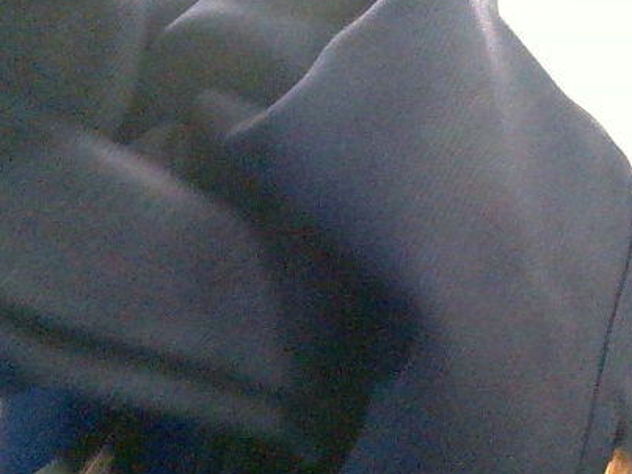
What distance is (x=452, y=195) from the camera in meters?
0.081

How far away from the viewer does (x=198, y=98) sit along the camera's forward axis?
9.1 cm

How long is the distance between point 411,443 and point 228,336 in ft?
0.090

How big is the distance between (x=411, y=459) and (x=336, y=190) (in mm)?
36

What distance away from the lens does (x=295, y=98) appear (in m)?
0.080

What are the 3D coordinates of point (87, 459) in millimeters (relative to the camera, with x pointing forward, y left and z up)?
(82, 31, -30)

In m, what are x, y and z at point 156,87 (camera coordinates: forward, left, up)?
(0.092, 0.023, 0.022)

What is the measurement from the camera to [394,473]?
8.0cm

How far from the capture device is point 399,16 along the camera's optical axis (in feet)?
0.274

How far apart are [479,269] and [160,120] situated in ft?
0.163

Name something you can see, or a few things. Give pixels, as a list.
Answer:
- clothes (342, 286)

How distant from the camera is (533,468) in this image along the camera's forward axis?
0.275 ft

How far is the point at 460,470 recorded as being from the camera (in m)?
0.079

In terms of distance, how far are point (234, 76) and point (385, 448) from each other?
0.056 meters

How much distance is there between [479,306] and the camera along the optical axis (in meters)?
0.080
